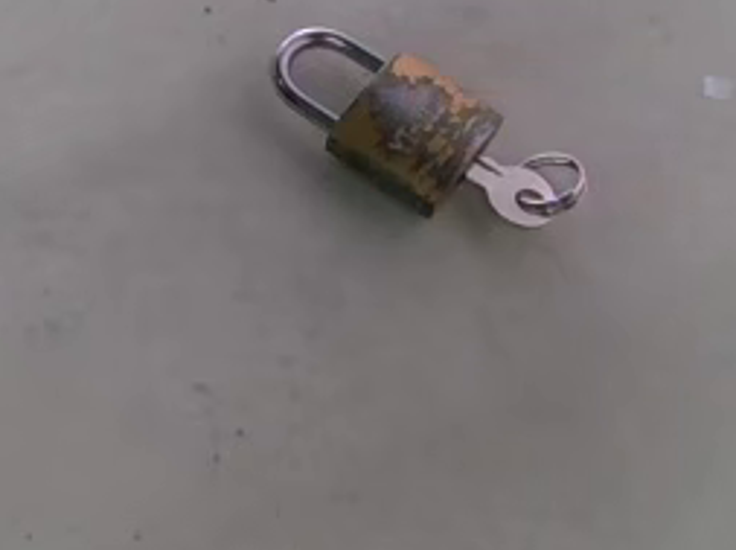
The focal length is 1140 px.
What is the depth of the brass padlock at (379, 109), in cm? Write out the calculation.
True span ≈ 6.1 cm
Edge pixels: (283, 47), (549, 219)
Apparent span = sqrt((549 - 283)^2 + (219 - 47)^2) = 317 px
Distance = focal length * true span / apparent span = 1140 * 6.1 / 317 = 21.9 cm
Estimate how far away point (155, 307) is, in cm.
19.9
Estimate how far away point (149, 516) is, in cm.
18.1
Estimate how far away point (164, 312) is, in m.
0.199
